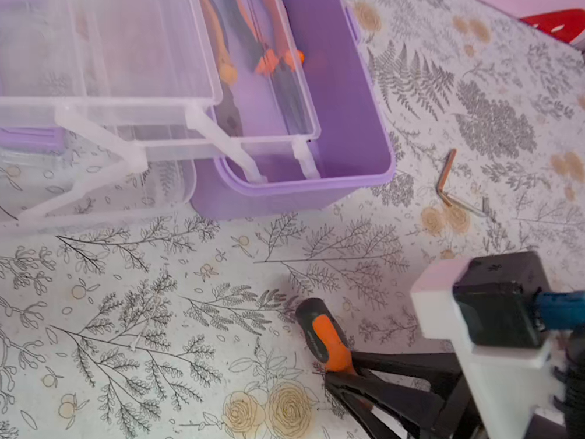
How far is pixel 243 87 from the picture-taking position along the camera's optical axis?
14.21 inches

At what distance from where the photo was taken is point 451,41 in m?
0.60

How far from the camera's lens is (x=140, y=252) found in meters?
0.27

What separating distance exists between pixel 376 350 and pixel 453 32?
44.0 cm

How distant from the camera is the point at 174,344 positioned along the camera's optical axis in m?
0.26

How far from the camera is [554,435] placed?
22.3cm

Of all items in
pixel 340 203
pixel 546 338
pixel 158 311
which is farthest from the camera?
pixel 340 203

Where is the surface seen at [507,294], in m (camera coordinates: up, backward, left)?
(-0.030, -0.186, -0.085)

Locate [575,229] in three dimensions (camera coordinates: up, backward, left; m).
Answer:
(-0.017, -0.607, -0.349)

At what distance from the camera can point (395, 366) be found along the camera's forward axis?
270mm

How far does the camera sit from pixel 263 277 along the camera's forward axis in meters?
0.32

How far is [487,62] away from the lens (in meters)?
0.63

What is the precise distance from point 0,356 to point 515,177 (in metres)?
0.59

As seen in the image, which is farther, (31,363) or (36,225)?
(36,225)

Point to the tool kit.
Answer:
(261, 196)

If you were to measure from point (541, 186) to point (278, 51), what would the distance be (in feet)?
1.35

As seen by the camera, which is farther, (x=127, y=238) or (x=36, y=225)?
(x=127, y=238)

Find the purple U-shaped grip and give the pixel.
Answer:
(13,20)

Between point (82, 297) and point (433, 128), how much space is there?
0.43 m
